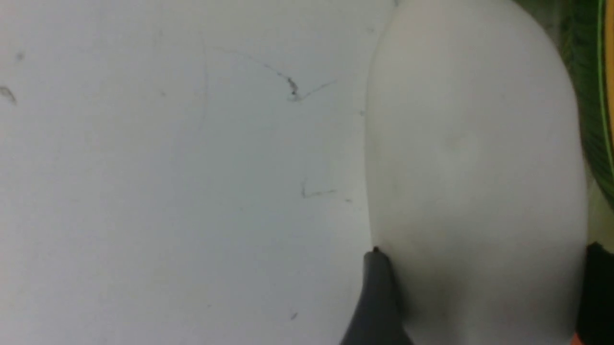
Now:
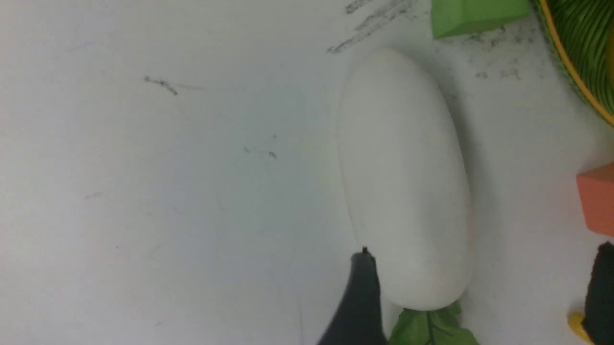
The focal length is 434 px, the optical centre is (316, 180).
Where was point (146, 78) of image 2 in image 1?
out of view
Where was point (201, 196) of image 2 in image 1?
out of view
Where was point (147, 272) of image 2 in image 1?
out of view
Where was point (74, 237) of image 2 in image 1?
out of view
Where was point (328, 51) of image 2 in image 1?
out of view
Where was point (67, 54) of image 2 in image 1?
out of view
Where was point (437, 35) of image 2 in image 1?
out of view
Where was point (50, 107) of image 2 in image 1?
out of view
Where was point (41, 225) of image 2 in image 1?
out of view
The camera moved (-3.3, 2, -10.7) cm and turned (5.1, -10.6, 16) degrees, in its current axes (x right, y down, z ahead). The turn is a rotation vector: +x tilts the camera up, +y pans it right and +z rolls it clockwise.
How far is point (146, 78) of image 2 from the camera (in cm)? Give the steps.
Same point in image 1: out of view, so can't triangulate
Estimated depth ~ 21.1 cm
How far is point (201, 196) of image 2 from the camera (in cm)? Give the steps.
Same point in image 1: out of view, so can't triangulate
Estimated depth ~ 21.9 cm
